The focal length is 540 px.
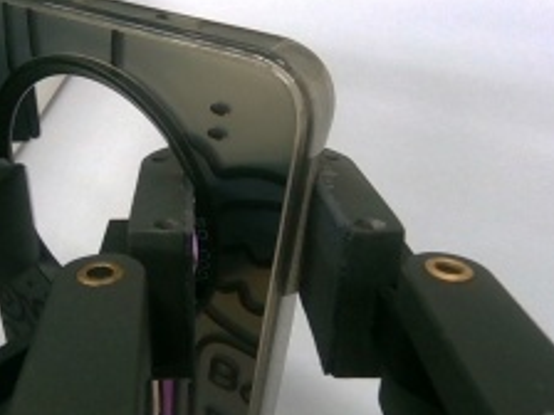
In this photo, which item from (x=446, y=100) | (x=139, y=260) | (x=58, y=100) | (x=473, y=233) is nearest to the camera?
(x=139, y=260)

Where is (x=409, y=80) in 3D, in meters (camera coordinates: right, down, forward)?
(0.058, -0.057, 0.248)

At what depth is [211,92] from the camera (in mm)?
87

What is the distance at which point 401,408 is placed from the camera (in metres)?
0.08

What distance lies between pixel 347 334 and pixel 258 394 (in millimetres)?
30

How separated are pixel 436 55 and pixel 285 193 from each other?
0.608 feet

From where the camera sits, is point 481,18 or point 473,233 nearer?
point 473,233

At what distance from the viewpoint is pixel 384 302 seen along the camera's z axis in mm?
81

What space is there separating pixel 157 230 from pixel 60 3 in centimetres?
4.5

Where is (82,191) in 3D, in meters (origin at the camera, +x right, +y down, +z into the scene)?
(-0.108, -0.009, 0.286)

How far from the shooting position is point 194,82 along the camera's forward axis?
8.7cm

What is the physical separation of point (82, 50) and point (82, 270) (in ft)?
0.14

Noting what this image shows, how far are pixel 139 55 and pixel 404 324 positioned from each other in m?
0.06

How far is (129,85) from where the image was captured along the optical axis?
92 mm

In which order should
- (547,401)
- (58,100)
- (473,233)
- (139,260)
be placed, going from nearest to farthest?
(547,401), (139,260), (473,233), (58,100)

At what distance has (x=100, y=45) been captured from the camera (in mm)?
90

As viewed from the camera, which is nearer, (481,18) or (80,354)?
(80,354)

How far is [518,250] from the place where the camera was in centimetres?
20.3

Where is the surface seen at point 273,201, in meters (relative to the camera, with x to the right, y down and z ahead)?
(-0.001, -0.001, 0.091)

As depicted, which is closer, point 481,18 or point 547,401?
point 547,401

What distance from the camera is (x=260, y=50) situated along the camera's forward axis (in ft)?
0.27

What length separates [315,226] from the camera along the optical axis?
91 mm
